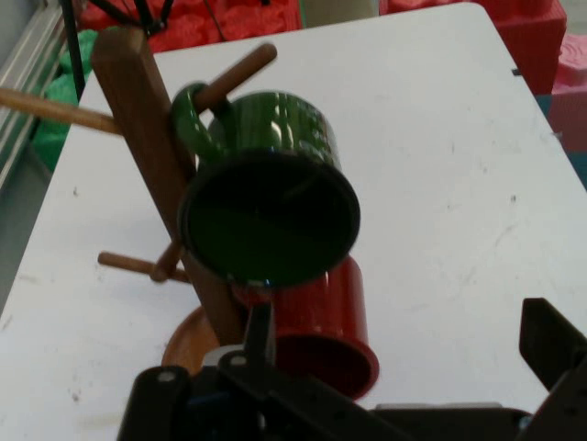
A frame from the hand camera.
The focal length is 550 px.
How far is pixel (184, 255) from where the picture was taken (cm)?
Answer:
33.6 cm
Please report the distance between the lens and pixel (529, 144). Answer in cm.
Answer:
60.9 cm
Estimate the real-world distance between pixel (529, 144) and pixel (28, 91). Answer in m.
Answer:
0.765 m
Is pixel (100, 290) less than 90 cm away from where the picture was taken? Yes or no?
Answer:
Yes
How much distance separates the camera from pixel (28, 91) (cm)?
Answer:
91.5 cm
